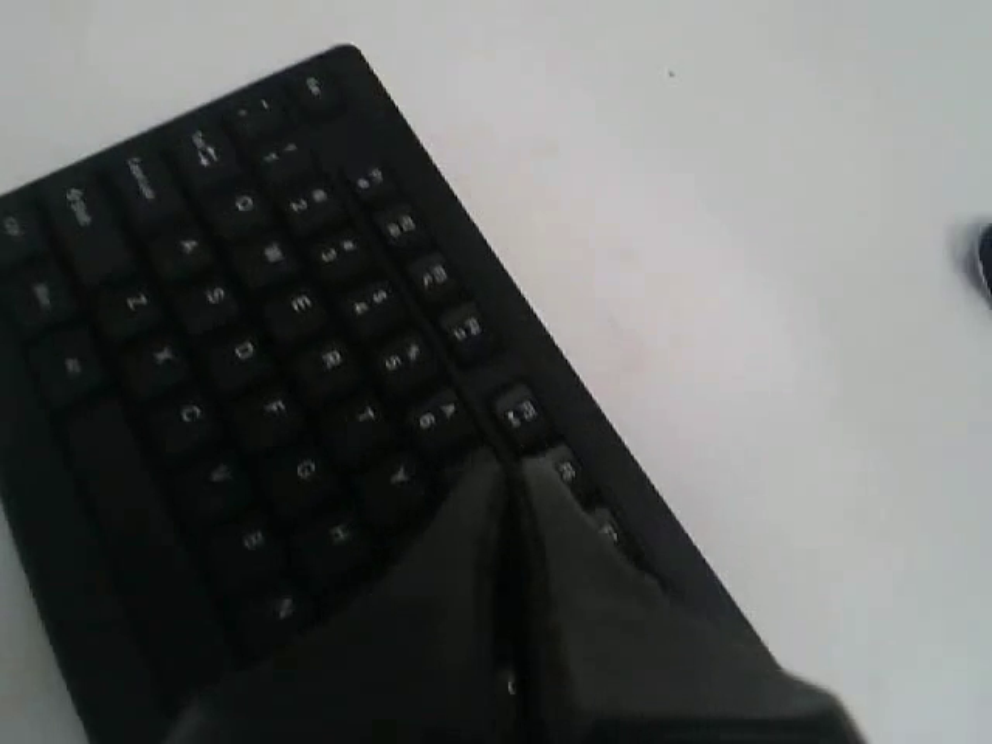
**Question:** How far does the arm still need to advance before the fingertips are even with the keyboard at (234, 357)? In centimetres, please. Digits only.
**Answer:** 9.0

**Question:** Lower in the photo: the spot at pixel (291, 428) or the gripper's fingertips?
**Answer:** the gripper's fingertips

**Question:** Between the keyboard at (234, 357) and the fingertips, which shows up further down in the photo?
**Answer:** the fingertips

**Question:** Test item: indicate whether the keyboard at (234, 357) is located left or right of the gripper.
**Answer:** left

